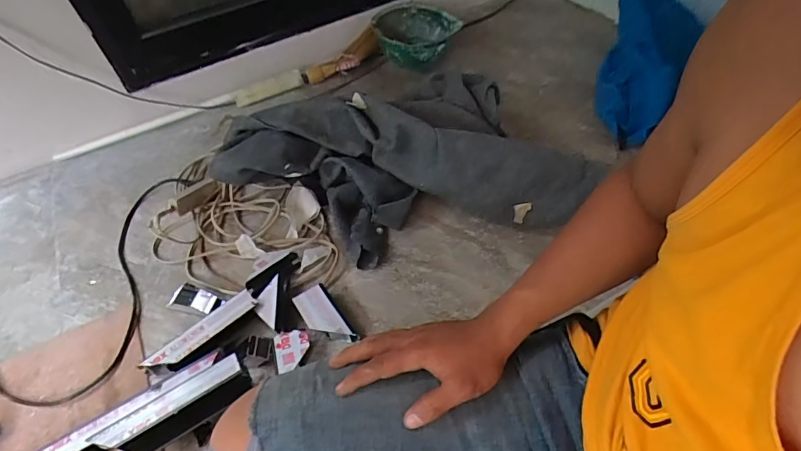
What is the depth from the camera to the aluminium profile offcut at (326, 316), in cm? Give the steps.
Opposite edges: (313, 286), (353, 341)
True size across the line of sight: about 12.1 cm
Size in pixels = sqrt((353 - 313)^2 + (341 - 286)^2) = 68 px
Focal length: about 440 px
Depth = focal length * true size / size in pixels = 440 * 12.1 / 68 = 78.3 cm
